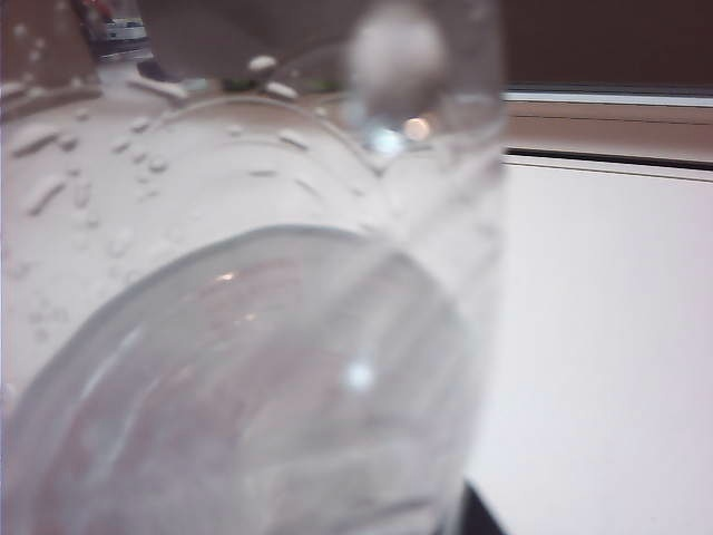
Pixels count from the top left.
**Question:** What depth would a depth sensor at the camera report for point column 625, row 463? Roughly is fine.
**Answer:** 0.18 metres

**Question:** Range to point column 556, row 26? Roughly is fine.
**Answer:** 0.45 metres

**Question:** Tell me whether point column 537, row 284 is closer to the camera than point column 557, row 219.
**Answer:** Yes

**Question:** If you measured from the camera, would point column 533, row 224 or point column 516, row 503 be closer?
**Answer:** Point column 516, row 503

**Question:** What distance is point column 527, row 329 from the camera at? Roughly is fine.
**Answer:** 0.25 metres

